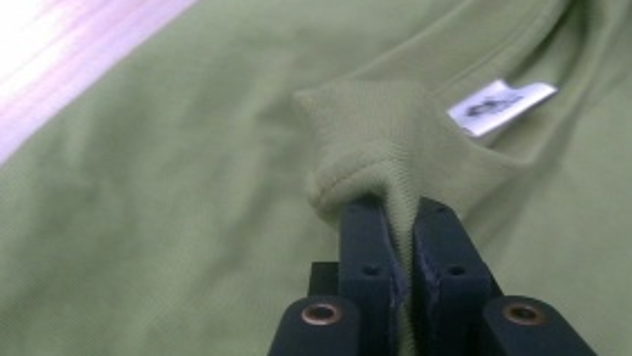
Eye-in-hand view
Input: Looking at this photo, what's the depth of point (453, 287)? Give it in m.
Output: 0.075 metres.
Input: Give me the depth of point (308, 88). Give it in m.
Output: 0.173 metres.
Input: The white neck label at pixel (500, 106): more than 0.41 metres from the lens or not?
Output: No.
